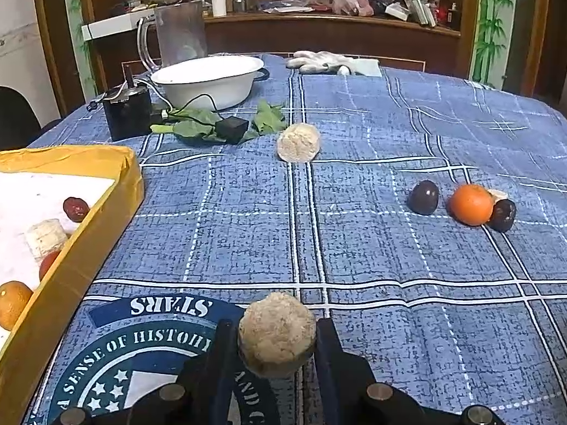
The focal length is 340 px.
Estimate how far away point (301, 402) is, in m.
0.145
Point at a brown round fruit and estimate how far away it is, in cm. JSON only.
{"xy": [12, 296], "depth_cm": 15.4}
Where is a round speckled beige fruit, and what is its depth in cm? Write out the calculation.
Location: (277, 329)
Opposite edges: (276, 292), (276, 377)
Size in pixels = 377 - 292 = 85 px
Real size: about 3.1 cm
Distance = focal length * real size / size in pixels = 340 * 3.1 / 85 = 12.4 cm
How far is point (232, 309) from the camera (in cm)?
18.6
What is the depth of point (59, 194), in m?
0.272
